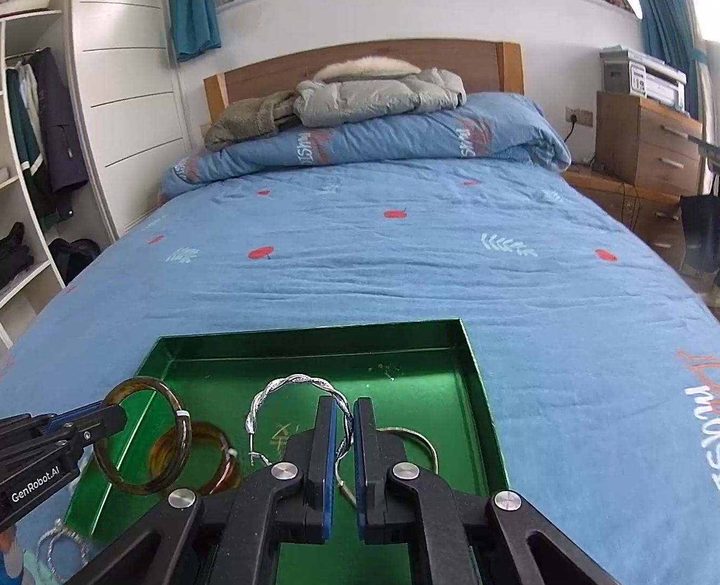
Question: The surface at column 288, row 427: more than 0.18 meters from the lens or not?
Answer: Yes.

